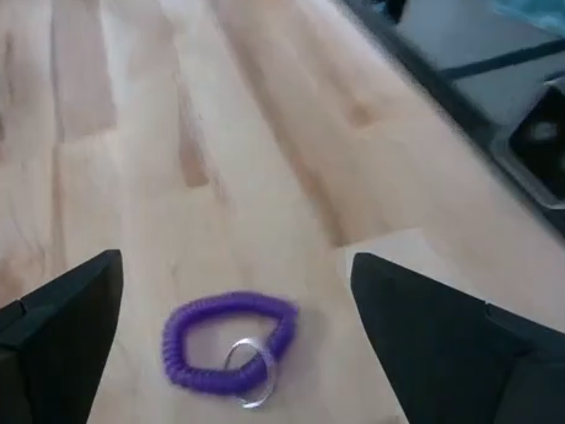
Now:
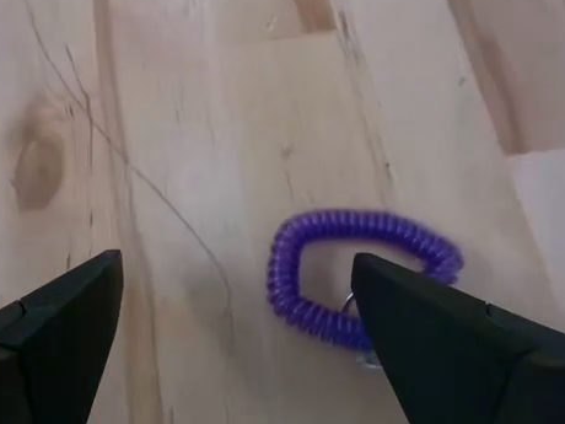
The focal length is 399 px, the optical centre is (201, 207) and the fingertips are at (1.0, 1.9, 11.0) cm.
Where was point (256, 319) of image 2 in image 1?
[157, 390]
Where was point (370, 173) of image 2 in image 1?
[236, 274]
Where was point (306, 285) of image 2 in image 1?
[193, 357]
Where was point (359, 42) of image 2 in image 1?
[225, 188]
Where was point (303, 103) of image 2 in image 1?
[188, 234]
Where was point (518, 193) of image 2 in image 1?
[340, 273]
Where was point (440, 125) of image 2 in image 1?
[284, 235]
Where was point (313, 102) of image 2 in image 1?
[194, 232]
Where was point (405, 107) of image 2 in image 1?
[260, 227]
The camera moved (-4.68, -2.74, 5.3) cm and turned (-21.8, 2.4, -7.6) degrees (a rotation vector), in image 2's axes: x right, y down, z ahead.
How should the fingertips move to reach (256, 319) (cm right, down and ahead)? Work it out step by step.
In image 1: (157, 390)
Lens distortion: small
Corrected for the turn = (157, 390) rotated by (21.8, -2.4, 7.6) degrees = (132, 220)
Shift in x = 132 - 256 = -124 px
Pixels from centre = 132 - 201 = -69 px
Depth = (focal length · move right - pixels from centre · move ahead) / shift = (399 · (-4.68) - (-69) · 5.3) / (-124) = (-1867.32 - (-365.7)) / (-124) = -1501.62 / (-124) = 12.1 cm
Right of the camera = (x - centre x) · depth / focal length = (256 - 201) · 12.1 / 399 = 1.7 cm
Down from the camera = (y - centre y) · depth / focal length = (319 - 207) · 12.1 / 399 = 3.4 cm
Offset = (right, down, depth) - fingertips = (1.7, 3.4, 12.1) - (1.0, 1.9, 11.0) = (0.7, 1.5, 1.1) cm
Between the fingers? no
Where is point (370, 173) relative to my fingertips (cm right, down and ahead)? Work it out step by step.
In image 1: (236, 274)
Lens distortion: small
Corrected for the turn = (236, 274) rotated by (21.8, -2.4, 7.6) degrees = (220, 124)
Shift in x = 220 - 370 = -150 px
Pixels from centre = 220 - 201 = 19 px
Depth = (focal length · move right - pixels from centre · move ahead) / shift = (399 · (-4.68) - 19 · 5.3) / (-150) = (-1867.32 - 100.7) / (-150) = -1968.02 / (-150) = 13.1 cm
Right of the camera = (x - centre x) · depth / focal length = (370 - 201) · 13.1 / 399 = 5.5 cm
Down from the camera = (y - centre y) · depth / focal length = (173 - 207) · 13.1 / 399 = -1.1 cm
Offset = (right, down, depth) - fingertips = (5.5, -1.1, 13.1) - (1.0, 1.9, 11.0) = (4.5, -3.0, 2.1) cm
Between the fingers? no
